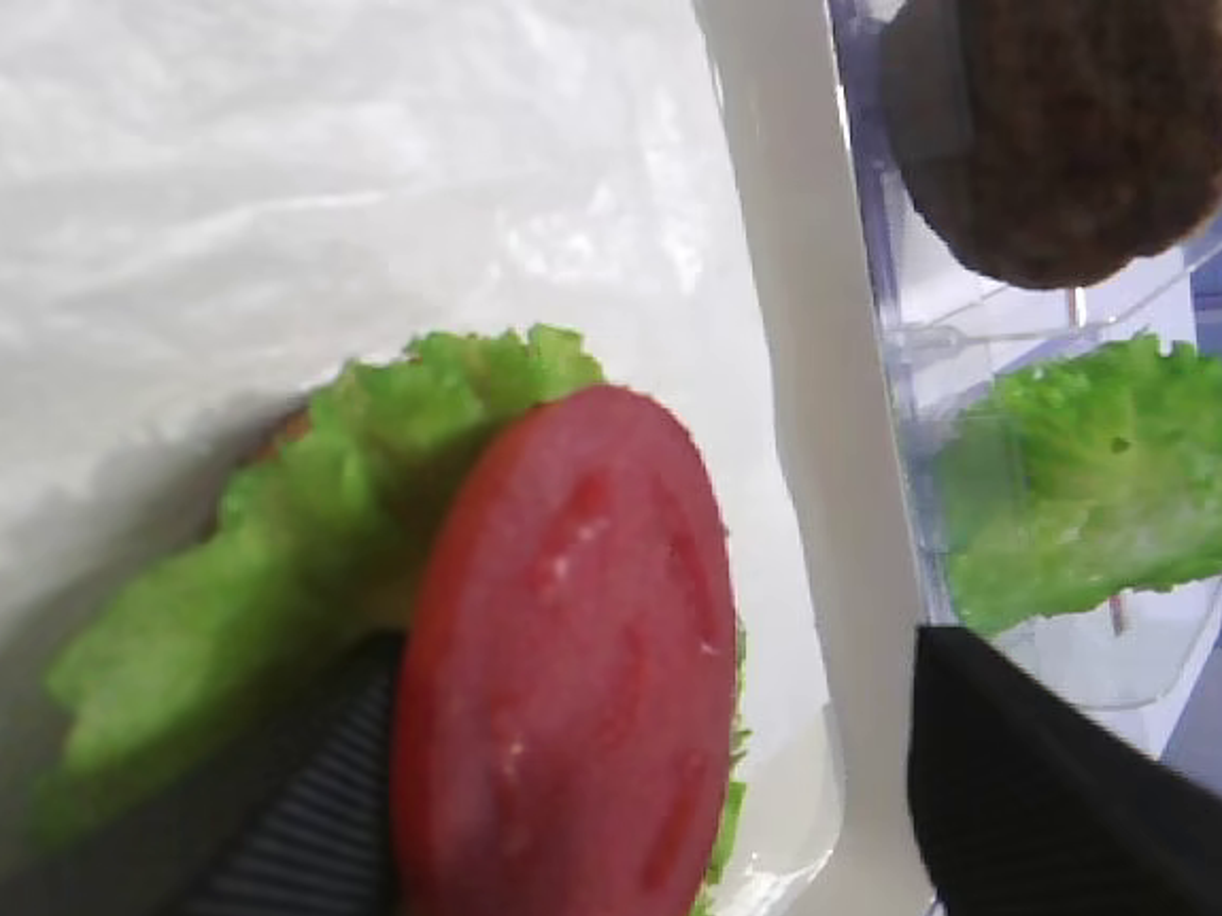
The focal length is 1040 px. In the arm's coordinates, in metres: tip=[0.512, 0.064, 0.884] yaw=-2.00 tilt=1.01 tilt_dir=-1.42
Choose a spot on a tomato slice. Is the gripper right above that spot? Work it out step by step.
Tomato slice: pixel (568, 689)
Spot straight below the gripper: (615, 697)
Gap right in the picture ≈ -0.009 m
Gap up in the picture ≈ 0.001 m
Picture right, in the arm's axes = (cos(yaw), sin(yaw)) = (cos(-2.00), sin(-2.00)) = (-0.416, -0.909)
Picture up, in the arm's axes = (-sin(yaw), cos(yaw)) = (0.909, -0.416)
Move = gap right * picture right + gap up * picture up = -0.009 * (-0.416, -0.909) + 0.001 * (0.909, -0.416) = (0.005, 0.008) m
Target = tip + move = (0.512, 0.064) + (0.005, 0.008) = (0.517, 0.072) m
Distance to move = sqrt(0.005^2 + 0.008^2) = 0.009 m
Lined up (within 0.02 m)? 0.009 < 0.02, so yes
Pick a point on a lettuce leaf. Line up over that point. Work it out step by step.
Lettuce leaf: pixel (1131, 466)
Spot straight below the gripper: (615, 697)
Gap right in the picture ≈ 0.200 m
Gap up in the picture ≈ 0.042 m
Picture right, in the arm's axes = (cos(yaw), sin(yaw)) = (cos(-2.00), sin(-2.00)) = (-0.416, -0.909)
Picture up, in the arm's axes = (-sin(yaw), cos(yaw)) = (0.909, -0.416)
Move = gap right * picture right + gap up * picture up = 0.200 * (-0.416, -0.909) + 0.042 * (0.909, -0.416) = (-0.045, -0.199) m
Target = tip + move = (0.512, 0.064) + (-0.045, -0.199) = (0.467, -0.135) m
Distance to move = sqrt((-0.045)^2 + (-0.199)^2) = 0.204 m
Lined up already (within 0.02 m)? 0.204 >= 0.02, so no
